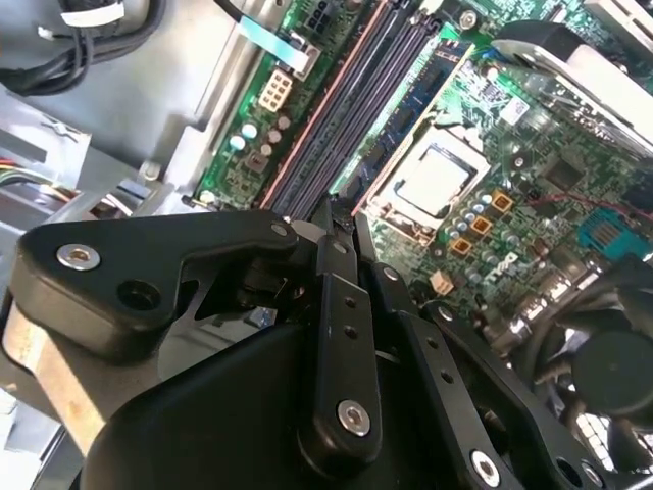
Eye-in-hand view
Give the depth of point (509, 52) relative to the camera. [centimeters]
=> around 17.9 cm
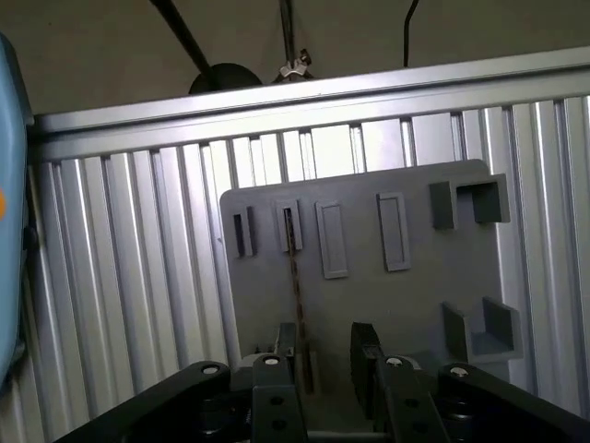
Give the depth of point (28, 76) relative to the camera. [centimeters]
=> around 108.2 cm
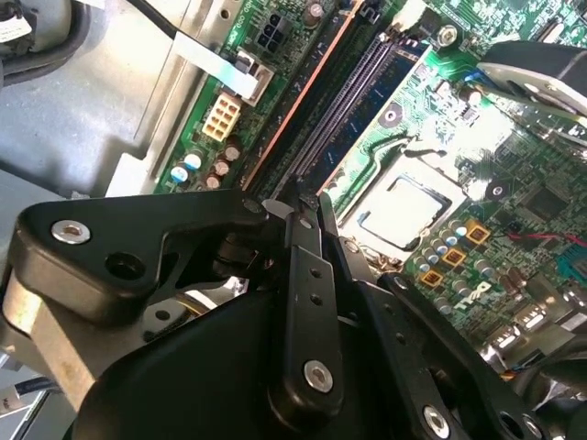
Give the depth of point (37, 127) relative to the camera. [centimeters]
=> around 18.6 cm
